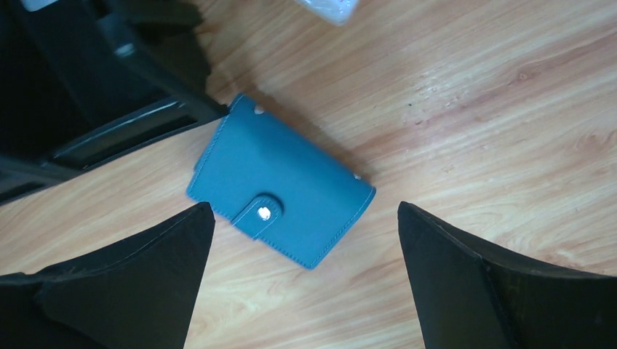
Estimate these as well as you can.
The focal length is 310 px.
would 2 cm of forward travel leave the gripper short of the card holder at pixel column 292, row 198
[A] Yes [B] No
[A]
